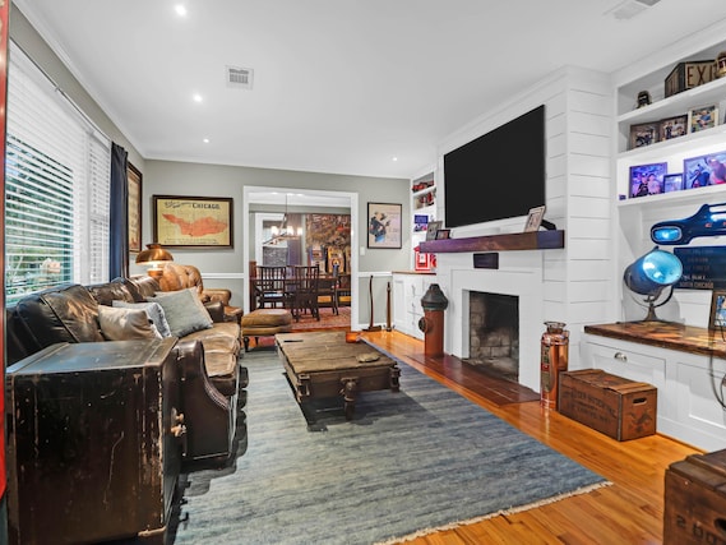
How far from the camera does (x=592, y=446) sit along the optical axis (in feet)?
7.44

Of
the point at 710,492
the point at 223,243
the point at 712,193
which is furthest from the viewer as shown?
the point at 223,243

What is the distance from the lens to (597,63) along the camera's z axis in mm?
2840

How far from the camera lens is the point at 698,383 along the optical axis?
224cm

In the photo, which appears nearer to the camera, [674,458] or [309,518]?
[309,518]

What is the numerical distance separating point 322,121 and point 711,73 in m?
3.06

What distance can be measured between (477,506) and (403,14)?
8.58 ft

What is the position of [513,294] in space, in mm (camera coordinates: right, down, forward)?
(1362, 196, 3471)

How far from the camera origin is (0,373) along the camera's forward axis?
65 cm

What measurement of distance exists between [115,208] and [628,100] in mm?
4556

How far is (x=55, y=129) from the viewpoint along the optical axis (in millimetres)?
2769

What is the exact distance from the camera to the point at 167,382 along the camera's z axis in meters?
1.56

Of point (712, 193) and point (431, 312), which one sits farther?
point (431, 312)

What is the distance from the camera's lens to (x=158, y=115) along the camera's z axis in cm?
377

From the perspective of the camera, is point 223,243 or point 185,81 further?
point 223,243

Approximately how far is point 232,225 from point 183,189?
798 mm

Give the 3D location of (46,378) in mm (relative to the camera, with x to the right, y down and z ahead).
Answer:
(-1066, 357, 1308)

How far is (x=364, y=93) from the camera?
3.31 m

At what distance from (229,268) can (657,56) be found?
16.8 ft

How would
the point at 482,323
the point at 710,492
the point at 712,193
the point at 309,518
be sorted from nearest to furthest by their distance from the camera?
the point at 710,492
the point at 309,518
the point at 712,193
the point at 482,323

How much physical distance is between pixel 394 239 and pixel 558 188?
11.5 feet

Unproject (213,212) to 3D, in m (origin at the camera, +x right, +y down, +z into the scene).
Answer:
(-2.10, -0.85, 5.44)

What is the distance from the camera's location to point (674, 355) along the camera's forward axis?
7.73 feet
